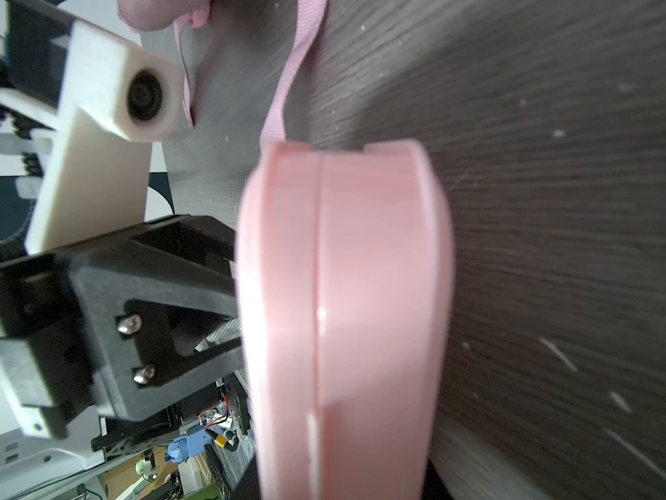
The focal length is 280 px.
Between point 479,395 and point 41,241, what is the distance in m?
0.171

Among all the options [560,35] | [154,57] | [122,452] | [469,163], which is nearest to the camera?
[560,35]

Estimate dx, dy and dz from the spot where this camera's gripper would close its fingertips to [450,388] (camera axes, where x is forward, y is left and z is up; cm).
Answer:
(0.5, -4.1, 0.4)

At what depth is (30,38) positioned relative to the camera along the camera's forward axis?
99 mm

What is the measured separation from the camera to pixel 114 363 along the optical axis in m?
0.111

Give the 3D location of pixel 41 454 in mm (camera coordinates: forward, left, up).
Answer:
(310, 316, -208)

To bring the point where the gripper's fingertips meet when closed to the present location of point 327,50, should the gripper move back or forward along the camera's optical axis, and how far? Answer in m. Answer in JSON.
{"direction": "forward", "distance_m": 0.021}

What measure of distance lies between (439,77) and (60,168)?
0.135 m

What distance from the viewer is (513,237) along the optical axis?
2.87 inches

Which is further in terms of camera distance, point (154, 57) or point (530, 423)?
point (154, 57)

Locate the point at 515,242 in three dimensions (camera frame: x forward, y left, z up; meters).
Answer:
(0.073, -0.048, 0.002)

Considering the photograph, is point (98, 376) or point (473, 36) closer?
point (473, 36)

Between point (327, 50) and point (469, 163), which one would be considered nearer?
point (469, 163)

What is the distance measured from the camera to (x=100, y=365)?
0.373 feet

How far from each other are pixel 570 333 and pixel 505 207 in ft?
0.107

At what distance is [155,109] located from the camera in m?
0.112

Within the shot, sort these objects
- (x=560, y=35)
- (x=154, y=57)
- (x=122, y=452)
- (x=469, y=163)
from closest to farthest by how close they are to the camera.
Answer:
(x=560, y=35) < (x=469, y=163) < (x=154, y=57) < (x=122, y=452)

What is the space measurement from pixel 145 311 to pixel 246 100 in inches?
5.66

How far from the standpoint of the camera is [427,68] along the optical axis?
8.2 cm

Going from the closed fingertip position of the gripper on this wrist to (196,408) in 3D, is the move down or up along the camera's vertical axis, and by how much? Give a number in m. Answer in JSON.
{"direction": "down", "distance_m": 0.155}

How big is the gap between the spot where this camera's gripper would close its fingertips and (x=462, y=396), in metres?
0.044

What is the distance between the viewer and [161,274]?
0.356 feet

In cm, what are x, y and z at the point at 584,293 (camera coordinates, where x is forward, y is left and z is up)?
(6.3, -5.8, -0.9)

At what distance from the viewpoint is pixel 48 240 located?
115 millimetres

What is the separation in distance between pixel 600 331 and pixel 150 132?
0.506 ft

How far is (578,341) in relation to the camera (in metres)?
0.065

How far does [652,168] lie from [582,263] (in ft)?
0.068
